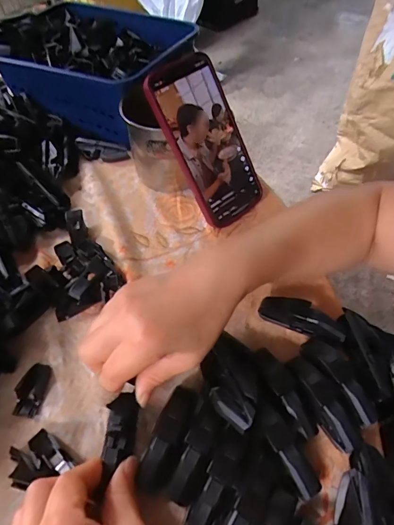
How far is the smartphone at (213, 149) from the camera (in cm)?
36.2
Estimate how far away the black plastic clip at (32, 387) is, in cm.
29.8
